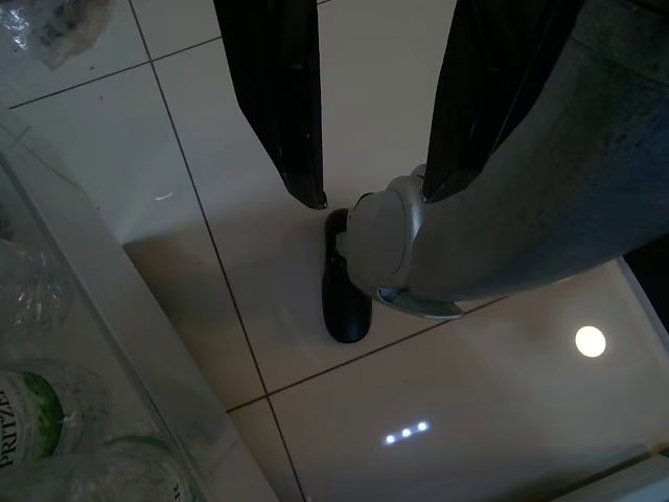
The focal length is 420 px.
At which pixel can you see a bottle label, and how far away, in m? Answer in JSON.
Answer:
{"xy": [27, 443], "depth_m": 0.181}

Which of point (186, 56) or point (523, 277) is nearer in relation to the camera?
point (523, 277)

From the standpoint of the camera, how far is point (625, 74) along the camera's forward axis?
4.11 inches

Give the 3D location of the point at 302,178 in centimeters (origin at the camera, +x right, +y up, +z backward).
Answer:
(-0.7, 1.8, -9.3)

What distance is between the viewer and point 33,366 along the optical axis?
214 millimetres

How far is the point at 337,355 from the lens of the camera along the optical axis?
0.608 m

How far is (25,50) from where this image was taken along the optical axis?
61.3 cm

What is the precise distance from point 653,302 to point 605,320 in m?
0.087

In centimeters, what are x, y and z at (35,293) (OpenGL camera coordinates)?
(-16.9, -1.9, -23.5)

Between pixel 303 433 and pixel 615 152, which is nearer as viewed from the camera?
pixel 615 152

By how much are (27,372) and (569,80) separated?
255 millimetres

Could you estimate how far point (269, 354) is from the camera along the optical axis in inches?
23.51

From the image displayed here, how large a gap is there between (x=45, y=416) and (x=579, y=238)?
0.239 m

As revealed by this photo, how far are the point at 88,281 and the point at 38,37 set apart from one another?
0.620 metres

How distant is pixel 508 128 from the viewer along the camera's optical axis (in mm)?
80

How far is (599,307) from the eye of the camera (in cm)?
63.0

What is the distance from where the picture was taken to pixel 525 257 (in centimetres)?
16.9

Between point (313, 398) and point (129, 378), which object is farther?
point (313, 398)
